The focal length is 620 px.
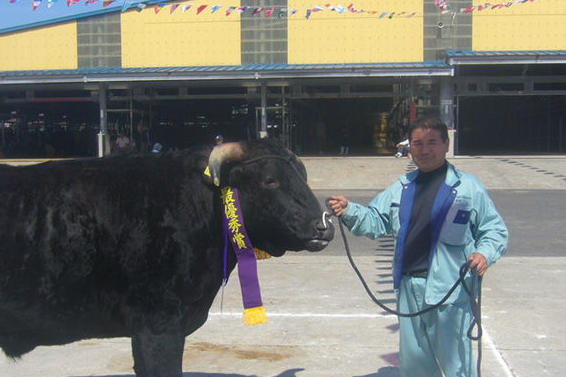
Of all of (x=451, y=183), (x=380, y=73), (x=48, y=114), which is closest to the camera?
(x=451, y=183)

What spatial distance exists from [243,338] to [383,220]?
2.22 m

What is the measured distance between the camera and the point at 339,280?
7.58 m

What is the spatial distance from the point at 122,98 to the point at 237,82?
503 centimetres

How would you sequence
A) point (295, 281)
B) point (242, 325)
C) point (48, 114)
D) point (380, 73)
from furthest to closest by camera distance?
point (48, 114), point (380, 73), point (295, 281), point (242, 325)

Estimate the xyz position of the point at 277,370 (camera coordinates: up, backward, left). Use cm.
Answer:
(-134, -459, 4)

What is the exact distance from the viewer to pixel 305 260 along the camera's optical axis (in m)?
8.96

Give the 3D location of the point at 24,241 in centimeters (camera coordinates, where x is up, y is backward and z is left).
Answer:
(-25, -296, 124)

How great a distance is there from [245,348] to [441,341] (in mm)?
2127

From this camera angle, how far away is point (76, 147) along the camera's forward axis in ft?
104

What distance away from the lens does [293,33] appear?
2700 cm

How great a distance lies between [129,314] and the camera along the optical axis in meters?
3.18

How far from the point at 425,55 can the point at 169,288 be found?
81.7 ft

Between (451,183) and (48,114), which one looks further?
(48,114)

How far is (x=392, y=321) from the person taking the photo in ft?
19.0

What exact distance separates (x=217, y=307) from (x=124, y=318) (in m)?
3.24

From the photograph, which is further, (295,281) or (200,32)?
(200,32)

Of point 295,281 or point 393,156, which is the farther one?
point 393,156

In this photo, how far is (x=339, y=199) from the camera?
3497mm

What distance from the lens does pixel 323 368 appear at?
4615 mm

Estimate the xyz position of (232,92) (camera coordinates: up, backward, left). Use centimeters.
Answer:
(470, -3018, 247)

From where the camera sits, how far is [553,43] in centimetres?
2613

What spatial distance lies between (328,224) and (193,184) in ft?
2.48
